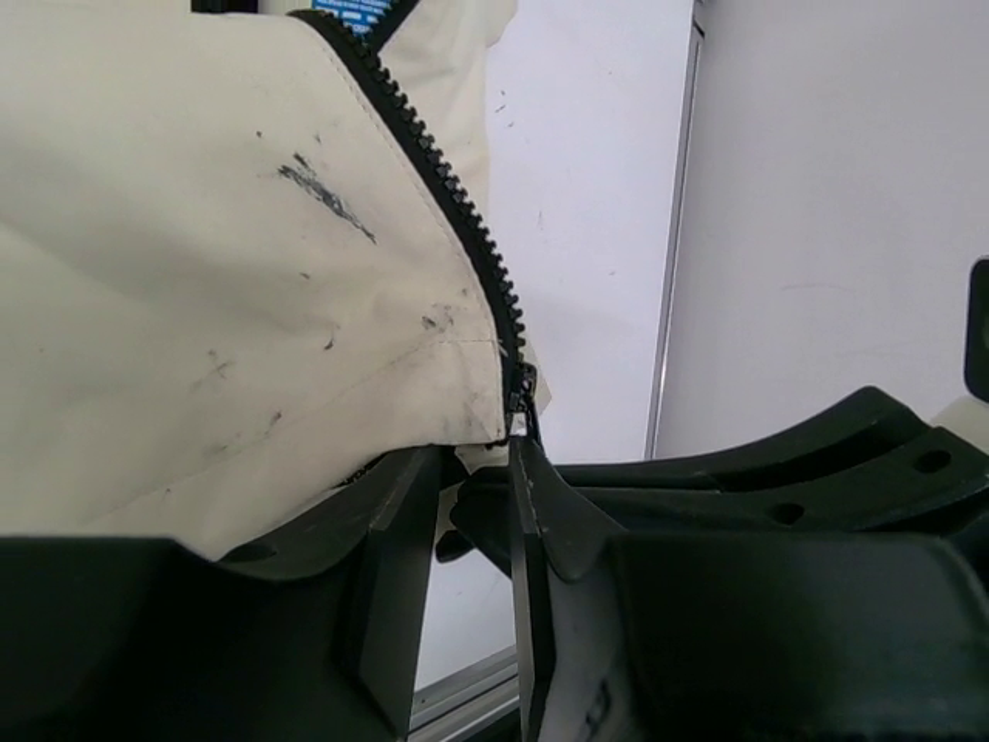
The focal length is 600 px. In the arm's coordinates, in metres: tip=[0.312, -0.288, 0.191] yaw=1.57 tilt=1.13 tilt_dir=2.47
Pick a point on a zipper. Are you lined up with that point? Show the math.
Zipper: pixel (489, 263)
Spot straight below the gripper: (470, 438)
Error right in the picture ≈ -0.001 m
Error up in the picture ≈ 0.042 m
Picture right, in the arm's axes = (cos(yaw), sin(yaw)) = (cos(1.57), sin(1.57)) = (0.001, 1.000)
Picture up, in the arm's axes = (-sin(yaw), cos(yaw)) = (-1.000, 0.001)
Move = error right × picture right + error up × picture up = -0.001 × (0.001, 1.000) + 0.042 × (-1.000, 0.001) = (-0.042, -0.001) m
New position = tip + move = (0.312, -0.288) + (-0.042, -0.001) = (0.270, -0.289) m
Length of the move = √((-0.042)² + (-0.001)²) = 0.042 m
Lined up (within 0.02 m)? 0.042 ≥ 0.02, so no
